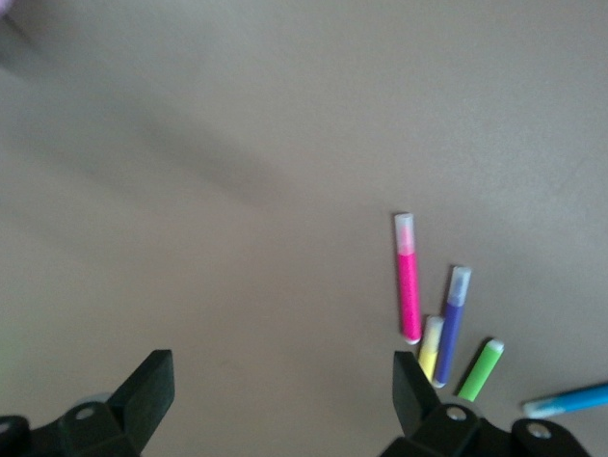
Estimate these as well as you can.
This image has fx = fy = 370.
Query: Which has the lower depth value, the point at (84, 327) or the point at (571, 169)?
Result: The point at (571, 169)
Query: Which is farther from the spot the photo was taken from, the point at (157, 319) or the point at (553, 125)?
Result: The point at (157, 319)
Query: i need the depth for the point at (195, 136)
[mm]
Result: 324 mm
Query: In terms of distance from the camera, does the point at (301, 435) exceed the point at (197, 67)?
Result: Yes
